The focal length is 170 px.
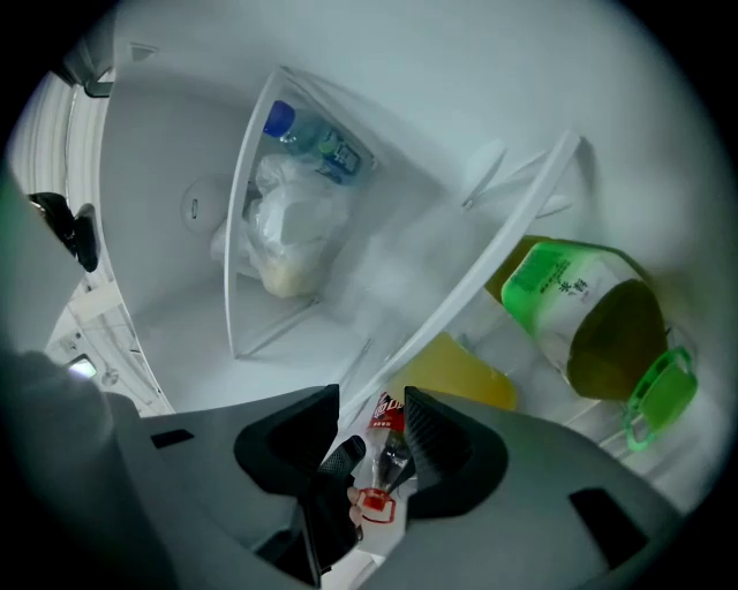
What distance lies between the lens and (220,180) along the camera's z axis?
0.230m

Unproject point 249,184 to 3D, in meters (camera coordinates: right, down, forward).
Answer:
(-0.253, -0.239, 0.293)

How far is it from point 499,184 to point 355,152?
0.221 m

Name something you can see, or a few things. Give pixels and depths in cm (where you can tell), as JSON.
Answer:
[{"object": "plastic bag", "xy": [283, 229], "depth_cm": 21.8}, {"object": "blue-capped bottle", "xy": [305, 133]}]

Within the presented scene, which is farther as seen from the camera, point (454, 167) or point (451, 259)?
point (451, 259)

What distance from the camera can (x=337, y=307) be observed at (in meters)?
0.487

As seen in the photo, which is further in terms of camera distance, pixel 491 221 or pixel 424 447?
pixel 491 221

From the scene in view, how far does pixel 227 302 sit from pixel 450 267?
1.283ft

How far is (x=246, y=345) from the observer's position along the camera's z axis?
0.975 ft

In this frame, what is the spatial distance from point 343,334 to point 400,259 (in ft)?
0.796

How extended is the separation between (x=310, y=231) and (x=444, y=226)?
9.96 inches

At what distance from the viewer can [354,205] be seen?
0.365m

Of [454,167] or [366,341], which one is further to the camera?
[366,341]

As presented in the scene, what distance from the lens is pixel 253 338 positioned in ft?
1.037

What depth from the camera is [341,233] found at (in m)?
0.393

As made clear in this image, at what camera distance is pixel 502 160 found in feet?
0.309

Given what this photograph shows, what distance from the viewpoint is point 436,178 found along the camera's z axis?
0.244m

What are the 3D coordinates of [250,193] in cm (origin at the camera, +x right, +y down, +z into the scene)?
(-25.2, -22.3, 30.1)
